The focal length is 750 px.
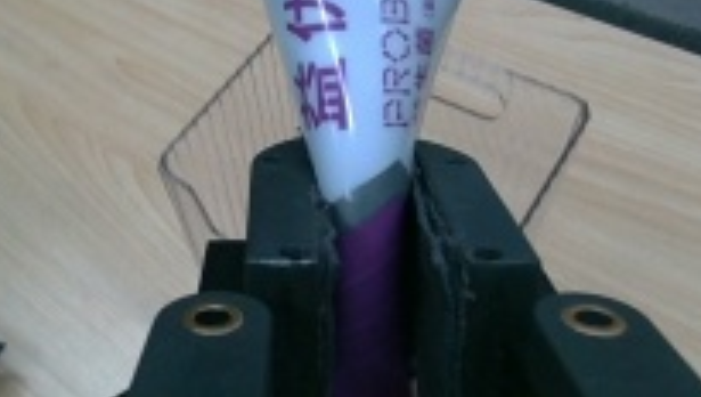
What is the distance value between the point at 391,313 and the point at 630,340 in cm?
3.1

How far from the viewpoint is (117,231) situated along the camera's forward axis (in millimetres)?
350

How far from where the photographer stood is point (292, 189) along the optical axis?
9.0 centimetres

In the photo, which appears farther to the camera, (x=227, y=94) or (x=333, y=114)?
(x=227, y=94)

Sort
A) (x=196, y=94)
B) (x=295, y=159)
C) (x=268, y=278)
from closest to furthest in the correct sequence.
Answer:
(x=268, y=278) < (x=295, y=159) < (x=196, y=94)

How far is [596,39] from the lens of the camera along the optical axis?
0.431m

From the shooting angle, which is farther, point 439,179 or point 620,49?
point 620,49

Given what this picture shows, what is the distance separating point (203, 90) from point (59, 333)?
15.7cm

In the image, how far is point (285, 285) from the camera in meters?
0.076

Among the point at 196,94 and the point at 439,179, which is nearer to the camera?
the point at 439,179

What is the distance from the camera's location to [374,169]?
88 millimetres

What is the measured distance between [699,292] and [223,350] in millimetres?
308

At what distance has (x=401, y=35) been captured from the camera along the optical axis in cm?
8.3

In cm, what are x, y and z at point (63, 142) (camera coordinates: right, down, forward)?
(-15.4, -3.0, 38.5)

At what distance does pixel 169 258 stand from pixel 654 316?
0.693ft

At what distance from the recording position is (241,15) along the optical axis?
449 mm

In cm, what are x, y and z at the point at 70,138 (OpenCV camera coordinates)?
(-15.0, -3.2, 38.6)

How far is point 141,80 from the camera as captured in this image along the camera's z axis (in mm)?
415

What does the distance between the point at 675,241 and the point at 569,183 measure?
0.052 meters

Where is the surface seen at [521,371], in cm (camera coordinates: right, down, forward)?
(1.7, 1.7, 7.7)

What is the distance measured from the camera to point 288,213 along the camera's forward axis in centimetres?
8.4

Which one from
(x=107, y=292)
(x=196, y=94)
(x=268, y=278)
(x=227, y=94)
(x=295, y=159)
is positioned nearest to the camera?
(x=268, y=278)

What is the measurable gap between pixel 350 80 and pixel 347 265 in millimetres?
22
